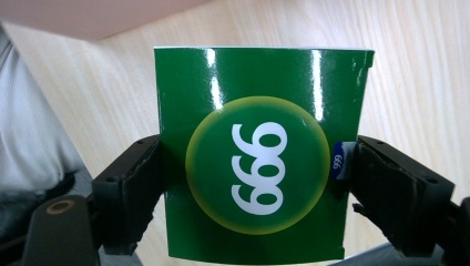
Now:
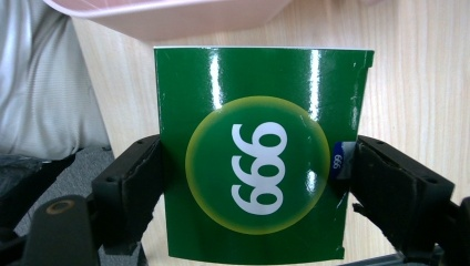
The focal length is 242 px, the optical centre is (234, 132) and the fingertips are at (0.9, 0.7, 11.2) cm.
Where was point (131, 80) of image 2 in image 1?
[89, 88]
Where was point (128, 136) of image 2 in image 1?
[100, 152]
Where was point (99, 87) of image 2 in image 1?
[55, 102]
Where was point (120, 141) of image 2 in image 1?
[93, 158]
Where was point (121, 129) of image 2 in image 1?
[91, 145]
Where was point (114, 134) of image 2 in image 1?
[85, 152]
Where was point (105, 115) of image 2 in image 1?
[71, 133]
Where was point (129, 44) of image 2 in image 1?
[77, 48]
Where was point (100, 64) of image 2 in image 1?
[50, 76]
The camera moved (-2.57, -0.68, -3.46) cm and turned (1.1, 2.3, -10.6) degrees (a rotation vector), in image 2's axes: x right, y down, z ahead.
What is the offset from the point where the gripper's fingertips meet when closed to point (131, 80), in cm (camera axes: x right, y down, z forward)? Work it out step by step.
Same point in image 1: (89, 88)
Lens distortion: small
With the camera's turn undone = (89, 88) rotated by (-1.1, -2.3, 10.6) degrees = (87, 64)
Shift in x = 87 - 131 = -44 px
Pixels from centre = 87 - 234 = -147 px
Depth = (focal length × move right - pixels from centre × move ahead) / shift = (242 × (-2.57) - (-147) × (-3.46)) / (-44) = (-621.94 - 508.62) / (-44) = -1130.56 / (-44) = 25.7 cm
Right of the camera = (x - centre x) × depth / focal length = (131 - 234) × 25.7 / 242 = -10.9 cm
Down from the camera = (y - centre y) × depth / focal length = (80 - 132) × 25.7 / 242 = -5.5 cm
Offset = (right, down, depth) - fingertips = (-10.9, -5.5, 25.7) - (0.9, 0.7, 11.2) = (-11.8, -6.2, 14.5) cm
Would the fingertips close on that exact spot? no
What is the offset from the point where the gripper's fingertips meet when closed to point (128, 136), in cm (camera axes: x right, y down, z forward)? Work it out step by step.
Same point in image 1: (100, 152)
Lens distortion: small
With the camera's turn undone = (100, 152) rotated by (-1.1, -2.3, 10.6) degrees = (85, 131)
Shift in x = 85 - 128 = -43 px
Pixels from centre = 85 - 234 = -149 px
Depth = (focal length × move right - pixels from centre × move ahead) / shift = (242 × (-2.57) - (-149) × (-3.46)) / (-43) = (-621.94 - 515.54) / (-43) = -1137.48 / (-43) = 26.5 cm
Right of the camera = (x - centre x) × depth / focal length = (128 - 234) × 26.5 / 242 = -11.6 cm
Down from the camera = (y - centre y) × depth / focal length = (136 - 132) × 26.5 / 242 = 0.4 cm
Offset = (right, down, depth) - fingertips = (-11.6, 0.4, 26.5) - (0.9, 0.7, 11.2) = (-12.5, -0.3, 15.3) cm
Would the fingertips close on that exact spot? no
